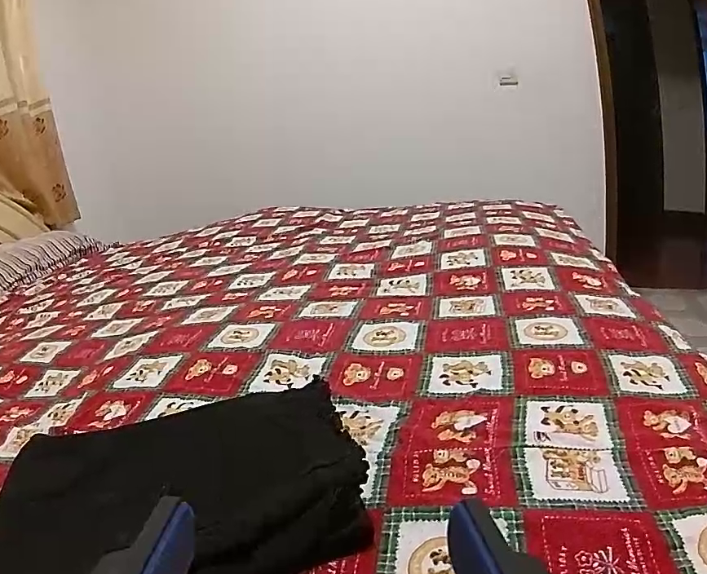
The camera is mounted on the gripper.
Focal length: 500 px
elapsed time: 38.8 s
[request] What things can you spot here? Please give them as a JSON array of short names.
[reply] ["bed", "patterned bedspread", "folded black cloth", "striped pillow or cushion", "curtain", "wall", "wall switch or socket plate", "doorway", "gripper fingers"]
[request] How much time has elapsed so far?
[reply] The elapsed time is 38.8 s.
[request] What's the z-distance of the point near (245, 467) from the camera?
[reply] The camera is separated from the point near (245, 467) by 1.1 ft.
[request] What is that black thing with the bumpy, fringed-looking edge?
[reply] It is a folded piece of black fabric.
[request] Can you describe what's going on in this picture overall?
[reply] A bedroom is seen from just above a bed covered in a red and white patchwork-style spread with teddy bear pictures. A folded black cloth lies on the bed near the camera, with two gripper fingertips at the bottom edge. Behind the bed are a plain pale wall, a curtain on the left and a doorway on the right.
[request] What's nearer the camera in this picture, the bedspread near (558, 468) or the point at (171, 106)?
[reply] Comparing how far the bedspread near (558, 468) and the point at (171, 106) are from the camera, the nearer is the bedspread near (558, 468).
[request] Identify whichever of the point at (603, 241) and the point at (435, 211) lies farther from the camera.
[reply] Of the point at (603, 241) and the point at (435, 211), the camera is farther from the point at (603, 241).
